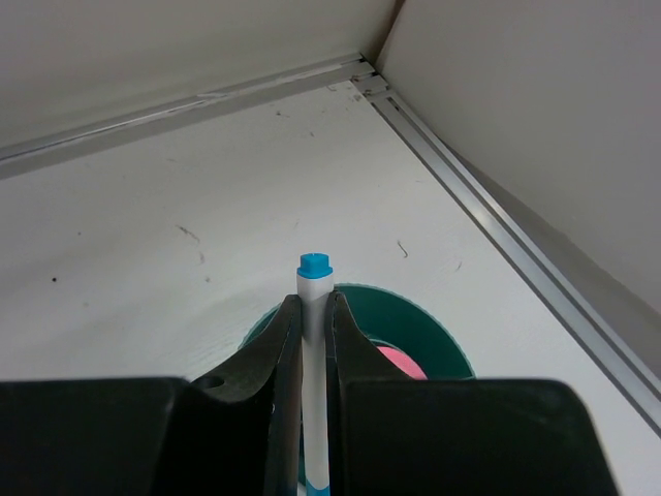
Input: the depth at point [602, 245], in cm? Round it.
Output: Roughly 41 centimetres from the viewpoint.
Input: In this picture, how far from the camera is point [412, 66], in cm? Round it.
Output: Depth: 51 centimetres.
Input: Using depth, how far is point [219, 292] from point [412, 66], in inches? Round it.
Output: 15 inches or so.
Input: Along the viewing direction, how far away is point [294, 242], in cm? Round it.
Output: It's about 38 centimetres away.
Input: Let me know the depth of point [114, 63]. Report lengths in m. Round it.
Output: Somewhere near 0.38 metres.
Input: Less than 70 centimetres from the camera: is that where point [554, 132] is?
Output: yep
